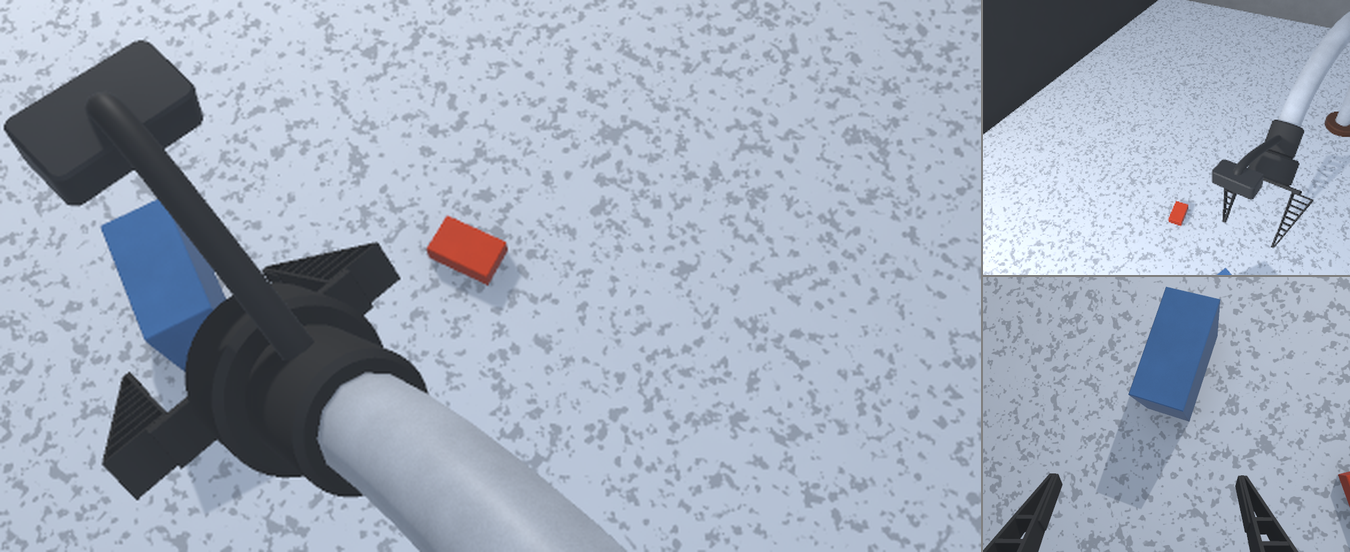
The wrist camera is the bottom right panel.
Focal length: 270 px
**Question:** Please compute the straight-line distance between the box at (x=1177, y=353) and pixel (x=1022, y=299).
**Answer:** approximately 0.238 meters

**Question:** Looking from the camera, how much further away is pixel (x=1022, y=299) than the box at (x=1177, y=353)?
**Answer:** approximately 0.117 meters

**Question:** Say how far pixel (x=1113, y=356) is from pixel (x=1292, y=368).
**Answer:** approximately 0.192 meters

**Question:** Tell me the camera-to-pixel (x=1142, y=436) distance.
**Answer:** approximately 0.293 meters

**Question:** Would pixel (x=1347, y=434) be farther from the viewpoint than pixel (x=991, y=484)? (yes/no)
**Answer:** no

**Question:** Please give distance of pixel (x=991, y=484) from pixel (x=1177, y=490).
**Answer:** approximately 0.210 meters

